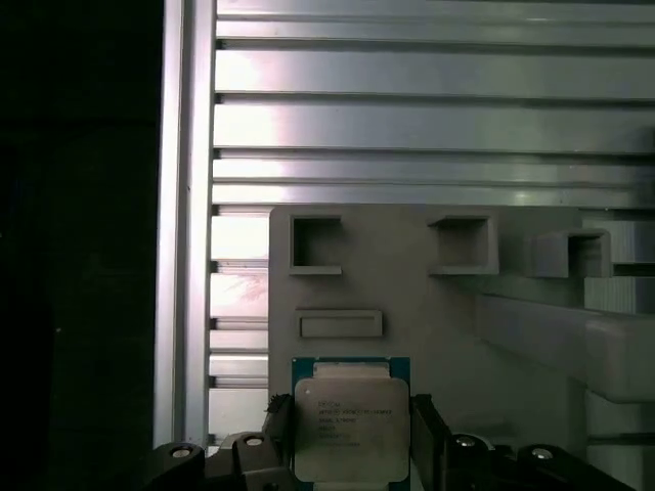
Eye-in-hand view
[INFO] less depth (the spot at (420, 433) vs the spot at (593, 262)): The spot at (420, 433).
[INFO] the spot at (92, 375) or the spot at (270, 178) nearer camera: The spot at (270, 178).
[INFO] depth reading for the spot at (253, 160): 287 mm.
